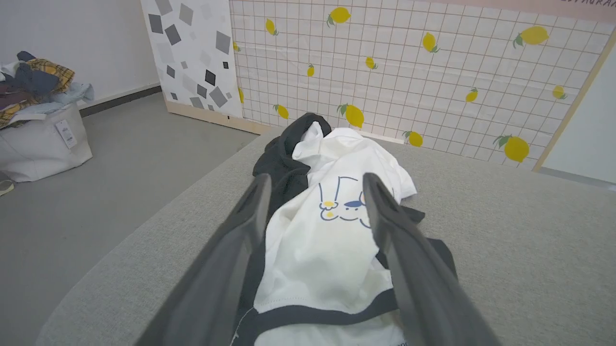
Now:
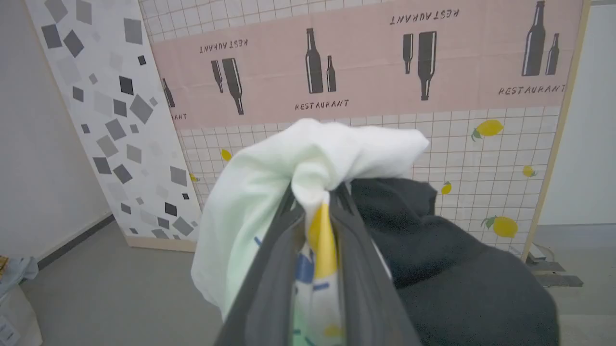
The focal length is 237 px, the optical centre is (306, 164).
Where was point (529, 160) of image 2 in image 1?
[563, 80]
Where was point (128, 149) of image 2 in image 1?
[182, 9]
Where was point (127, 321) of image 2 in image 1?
[162, 158]
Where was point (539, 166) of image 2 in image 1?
[571, 89]
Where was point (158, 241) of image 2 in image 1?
[194, 110]
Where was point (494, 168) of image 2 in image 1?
[525, 82]
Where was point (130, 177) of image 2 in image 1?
[179, 38]
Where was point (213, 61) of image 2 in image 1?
out of view
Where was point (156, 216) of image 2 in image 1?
[196, 83]
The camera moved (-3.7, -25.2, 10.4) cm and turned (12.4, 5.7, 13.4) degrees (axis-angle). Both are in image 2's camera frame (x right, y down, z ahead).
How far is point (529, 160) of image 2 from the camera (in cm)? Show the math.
In image 1: (563, 80)
Lens distortion: too large to triangulate
Depth by eye: about 70.2 cm
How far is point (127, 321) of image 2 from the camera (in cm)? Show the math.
In image 1: (162, 158)
Lens distortion: too large to triangulate
Depth by eye: about 89.5 cm
